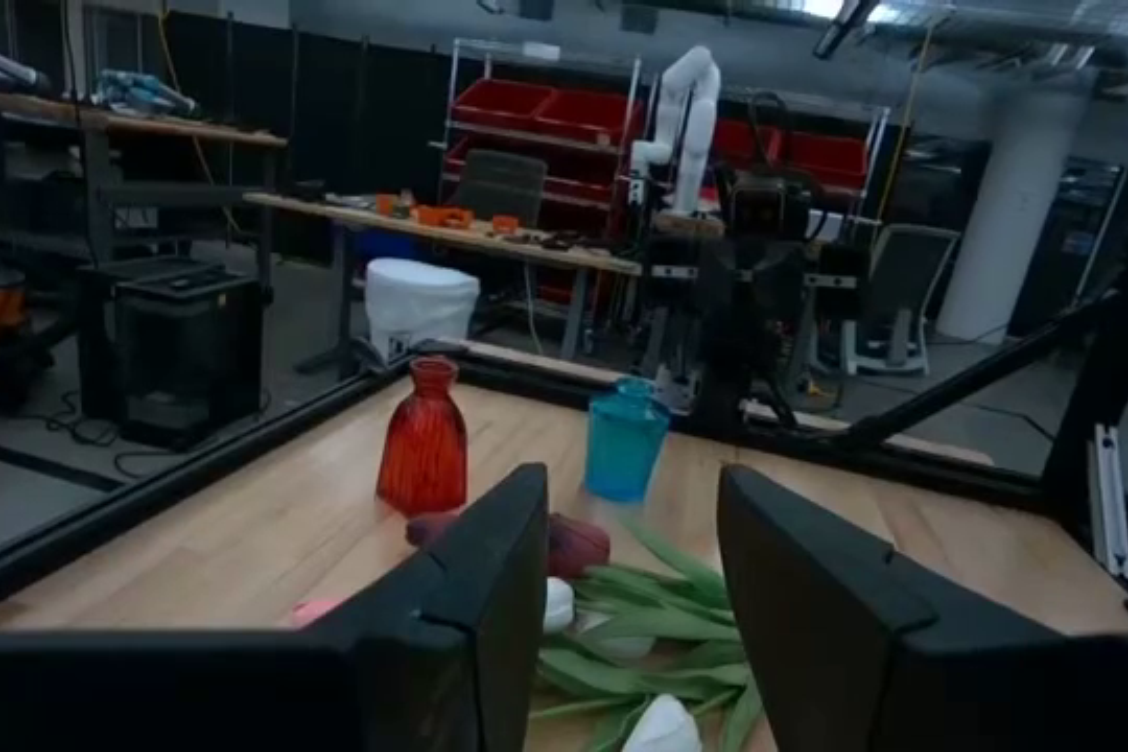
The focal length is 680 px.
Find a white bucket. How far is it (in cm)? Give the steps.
Location: (420, 299)
Edges: (368, 309), (473, 309)
Size in pixels = 473 − 368 = 105 px
Actual size ≈ 40.3 cm
Distance = focal length × actual size ÷ size in pixels = 680 × 40.3 ÷ 105 = 261.0 cm
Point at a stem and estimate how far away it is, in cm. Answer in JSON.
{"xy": [583, 707], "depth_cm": 34.5}
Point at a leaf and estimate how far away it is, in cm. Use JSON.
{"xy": [746, 711], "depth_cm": 35.8}
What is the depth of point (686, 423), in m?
0.761
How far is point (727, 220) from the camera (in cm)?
60.2
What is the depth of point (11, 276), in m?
2.238
